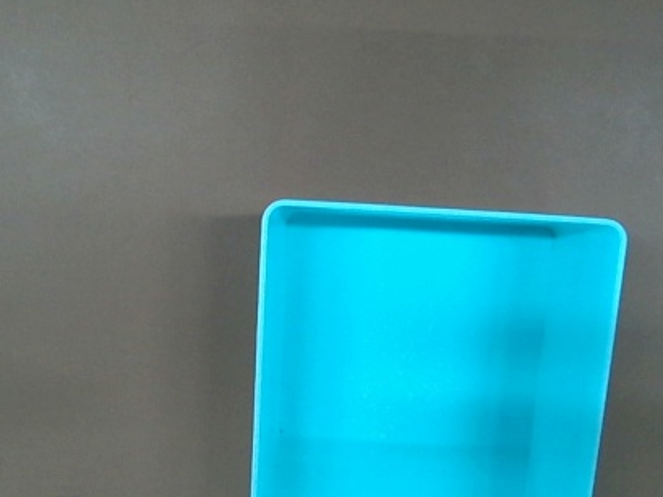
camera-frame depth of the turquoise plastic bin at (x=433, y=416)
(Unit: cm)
About 52.6 centimetres.
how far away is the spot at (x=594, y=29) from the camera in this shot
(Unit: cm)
Its depth is about 50.1 centimetres.
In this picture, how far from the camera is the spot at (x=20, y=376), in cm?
Maybe 51.8 centimetres.
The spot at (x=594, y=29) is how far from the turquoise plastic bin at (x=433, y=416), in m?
They're about 0.335 metres apart.
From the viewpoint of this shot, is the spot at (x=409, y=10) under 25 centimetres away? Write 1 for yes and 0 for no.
0
